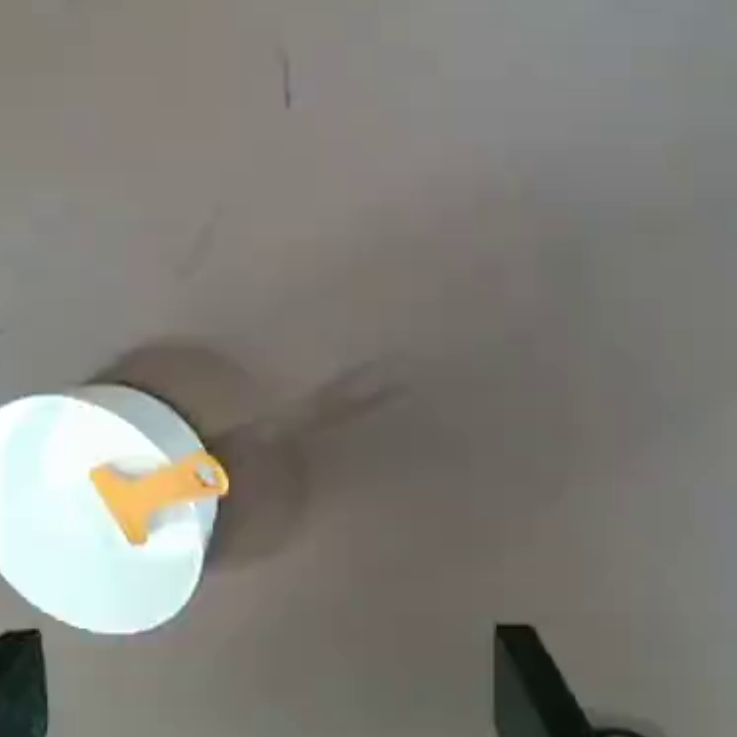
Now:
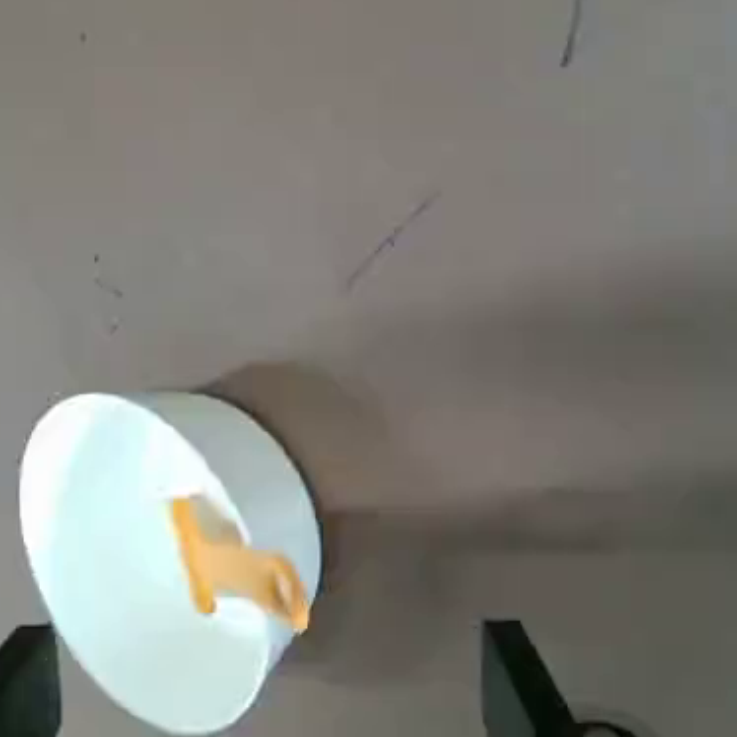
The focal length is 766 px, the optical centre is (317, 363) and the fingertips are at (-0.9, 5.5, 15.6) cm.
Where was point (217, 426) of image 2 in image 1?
[120, 396]
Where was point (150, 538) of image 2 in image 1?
[81, 509]
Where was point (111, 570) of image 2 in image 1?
[56, 541]
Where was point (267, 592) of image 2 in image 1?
[193, 483]
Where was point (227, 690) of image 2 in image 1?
[171, 587]
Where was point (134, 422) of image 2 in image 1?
[53, 413]
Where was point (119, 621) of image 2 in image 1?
[72, 574]
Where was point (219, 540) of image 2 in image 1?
[140, 478]
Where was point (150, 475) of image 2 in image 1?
[70, 458]
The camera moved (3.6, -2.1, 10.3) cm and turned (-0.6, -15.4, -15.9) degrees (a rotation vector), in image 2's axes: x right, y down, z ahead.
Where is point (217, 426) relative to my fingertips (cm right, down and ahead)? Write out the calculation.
Same point in image 1: (120, 396)
Lens distortion: small
Without the rotation = (120, 396) rotated by (0.6, 15.4, 15.9) degrees = (327, 362)
Parallax in x = 327 - 217 = 110 px
Pixels from centre = 327 - 317 = 10 px
Depth = (focal length * move right - pixels from centre * move ahead) / parallax = (766 * 3.6 - 10 * 10.3) / 110 = (2757.6 - 103) / 110 = 2654.6 / 110 = 24.1 cm
Right of the camera = (x - centre x) * depth / focal length = (217 - 317) * 24.1 / 766 = -3.1 cm
Down from the camera = (y - centre y) * depth / focal length = (426 - 363) * 24.1 / 766 = 2.0 cm
Offset = (right, down, depth) - fingertips = (-3.1, 2.0, 24.1) - (-0.9, 5.5, 15.6) = (-2.2, -3.5, 8.5) cm
Between the fingers? no
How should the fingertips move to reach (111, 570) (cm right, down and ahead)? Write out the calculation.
Same point in image 1: (56, 541)
Lens distortion: small
Without the rotation = (56, 541) rotated by (0.6, 15.4, 15.9) degrees = (234, 476)
Parallax in x = 234 - 111 = 123 px
Pixels from centre = 234 - 317 = -83 px
Depth = (focal length * move right - pixels from centre * move ahead) / parallax = (766 * 3.6 - (-83) * 10.3) / 123 = (2757.6 - (-854.9)) / 123 = 3612.5 / 123 = 29.4 cm
Right of the camera = (x - centre x) * depth / focal length = (111 - 317) * 29.4 / 766 = -7.9 cm
Down from the camera = (y - centre y) * depth / focal length = (570 - 363) * 29.4 / 766 = 7.9 cm
Offset = (right, down, depth) - fingertips = (-7.9, 7.9, 29.4) - (-0.9, 5.5, 15.6) = (-7.0, 2.4, 13.8) cm
Between the fingers? no
